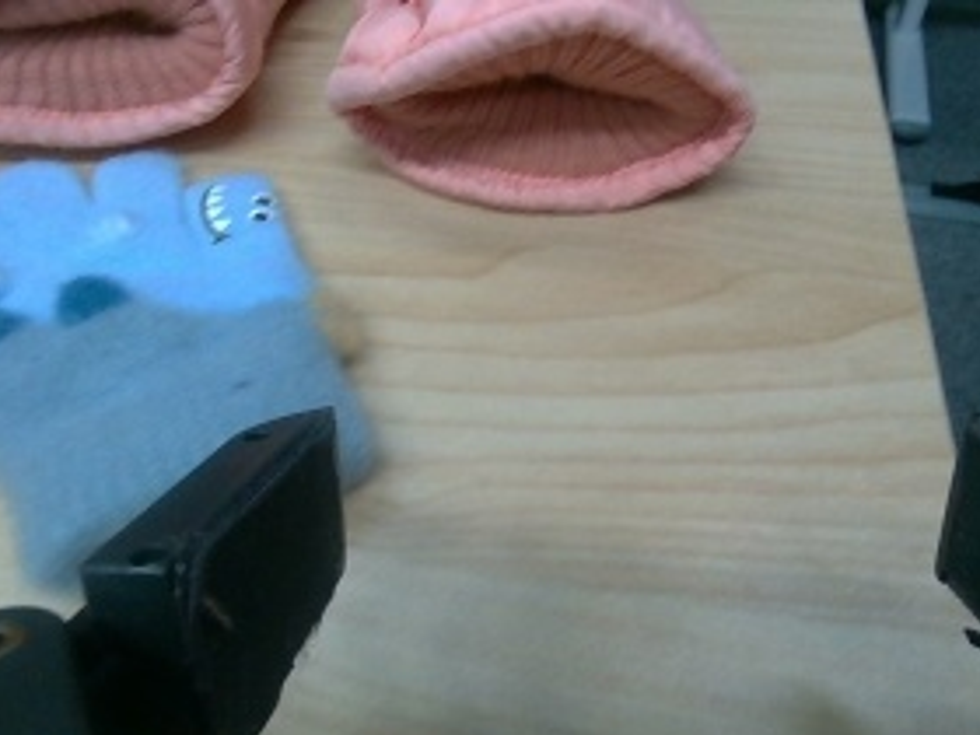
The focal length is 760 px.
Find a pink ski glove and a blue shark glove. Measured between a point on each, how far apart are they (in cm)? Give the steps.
Pink ski glove: pixel (533, 103), depth: about 18.5 cm
Blue shark glove: pixel (96, 306), depth: about 14.7 cm
Difference across the image: about 10.0 cm
Depth difference = 18.5 - 14.7 = 3.8 cm
Distance = sqrt(difference across the image^2 + depth difference^2) = sqrt(10.0^2 + 3.8^2) = 10.7 cm
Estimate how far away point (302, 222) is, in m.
0.19
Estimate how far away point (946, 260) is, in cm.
109.9
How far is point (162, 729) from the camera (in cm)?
6.2
